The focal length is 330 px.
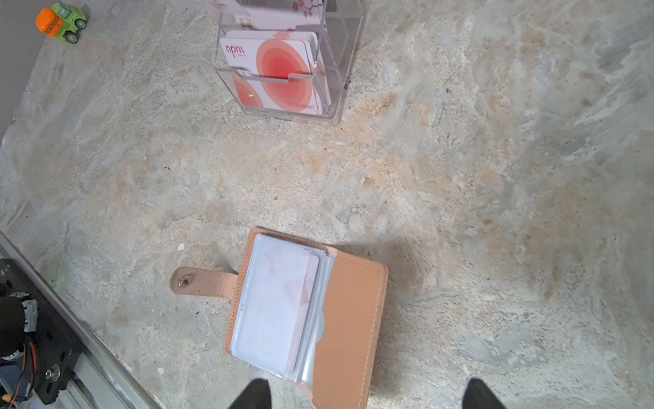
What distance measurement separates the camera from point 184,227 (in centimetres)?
35.2

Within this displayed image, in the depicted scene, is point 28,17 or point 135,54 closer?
point 135,54

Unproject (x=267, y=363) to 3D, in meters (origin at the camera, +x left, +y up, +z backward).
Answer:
(0.045, -0.117, -0.265)

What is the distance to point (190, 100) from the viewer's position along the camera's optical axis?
14.97 inches

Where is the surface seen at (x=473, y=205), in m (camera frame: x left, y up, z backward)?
(-0.105, -0.001, -0.222)

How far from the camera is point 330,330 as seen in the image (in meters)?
0.23

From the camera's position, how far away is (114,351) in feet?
1.22

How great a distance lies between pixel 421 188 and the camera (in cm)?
24.2

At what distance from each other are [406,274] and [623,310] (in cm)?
13.2

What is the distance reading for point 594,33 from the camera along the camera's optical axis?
0.663 ft

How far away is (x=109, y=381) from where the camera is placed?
36.7 centimetres

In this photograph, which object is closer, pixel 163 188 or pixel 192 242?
pixel 192 242

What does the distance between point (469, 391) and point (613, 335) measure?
6.28 inches

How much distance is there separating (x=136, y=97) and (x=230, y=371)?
1.059 feet

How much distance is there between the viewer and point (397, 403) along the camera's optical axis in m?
0.23

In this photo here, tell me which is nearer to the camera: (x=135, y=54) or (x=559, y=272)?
(x=559, y=272)

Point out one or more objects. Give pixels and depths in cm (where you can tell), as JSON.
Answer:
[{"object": "clear acrylic card stand", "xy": [348, 24]}, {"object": "open tan wallet", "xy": [348, 331], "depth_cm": 21.7}]

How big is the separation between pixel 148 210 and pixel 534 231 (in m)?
0.38
